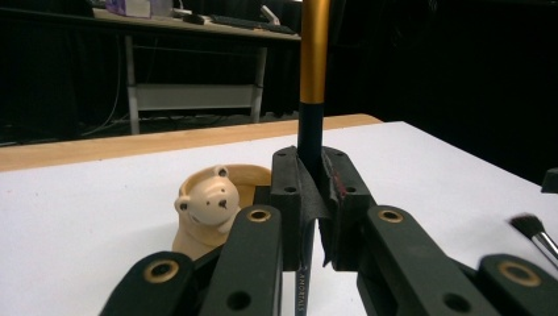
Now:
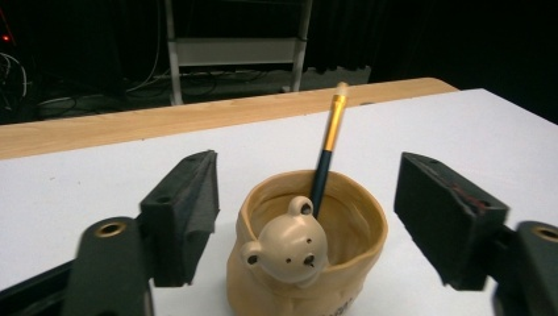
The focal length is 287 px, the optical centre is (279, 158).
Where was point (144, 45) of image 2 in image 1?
[103, 90]
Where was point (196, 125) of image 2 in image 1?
[151, 150]
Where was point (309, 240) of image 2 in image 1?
[223, 190]
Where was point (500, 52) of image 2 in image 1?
[424, 96]
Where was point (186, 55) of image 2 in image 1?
[146, 100]
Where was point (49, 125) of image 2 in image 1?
[5, 151]
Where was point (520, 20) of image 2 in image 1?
[435, 71]
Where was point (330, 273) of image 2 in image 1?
hidden
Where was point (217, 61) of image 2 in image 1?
[177, 105]
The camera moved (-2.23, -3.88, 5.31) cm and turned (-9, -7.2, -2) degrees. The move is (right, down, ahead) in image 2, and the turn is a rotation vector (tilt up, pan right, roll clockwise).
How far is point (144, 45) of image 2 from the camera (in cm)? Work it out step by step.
In image 1: (103, 90)
Lens distortion: small
Without the rotation = (103, 90) rotated by (9, 7.2, 2) degrees = (145, 41)
Disparity in y = 41 − 45 = -4 px, too small to triangulate
Depth ≈ 142.2 cm
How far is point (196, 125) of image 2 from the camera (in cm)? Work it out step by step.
In image 1: (151, 150)
Lens distortion: small
Without the rotation = (151, 150) rotated by (9, 7.2, 2) degrees = (191, 102)
Disparity in y = 102 − 125 = -23 px
Pixels from centre = 102 − 158 = -56 px
Depth = (focal length × move down − pixels from centre × move ahead) / disparity = (287 × (-3.88) − (-56) × 5.31) / (-23) = (-1113.56 − (-297.36)) / (-23) = -816.2 / (-23) = 35.5 cm
